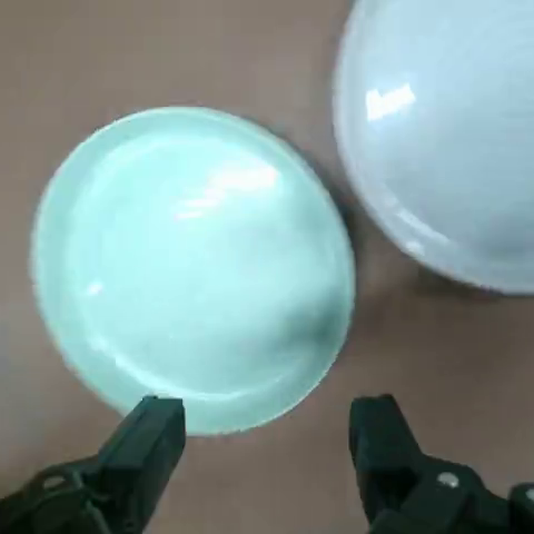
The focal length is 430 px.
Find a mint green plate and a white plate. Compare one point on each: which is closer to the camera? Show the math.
Mint green plate: pixel (194, 267), depth ≈ 25.5 cm
White plate: pixel (504, 134), depth ≈ 21.1 cm
Compare the depths: 21.1 < 25.5
Closer: white plate
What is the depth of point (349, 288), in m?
0.225
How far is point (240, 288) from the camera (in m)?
0.252
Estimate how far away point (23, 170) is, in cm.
25.9
